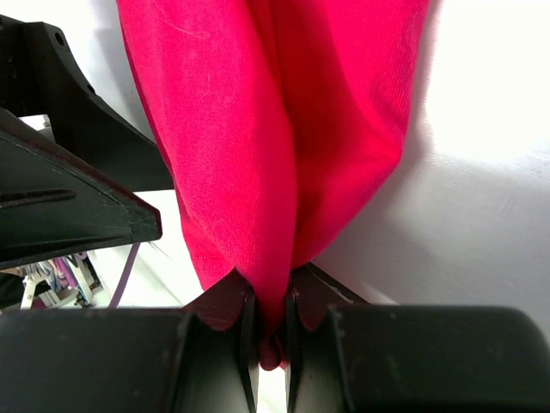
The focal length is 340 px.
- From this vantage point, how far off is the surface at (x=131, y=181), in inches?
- 8.4 in.
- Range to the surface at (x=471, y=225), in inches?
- 3.9 in.
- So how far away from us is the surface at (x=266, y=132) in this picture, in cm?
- 9.4 cm.
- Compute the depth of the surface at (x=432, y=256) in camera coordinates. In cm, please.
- 11.4 cm.
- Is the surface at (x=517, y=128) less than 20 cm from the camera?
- Yes.
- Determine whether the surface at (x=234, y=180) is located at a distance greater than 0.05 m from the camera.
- Yes.
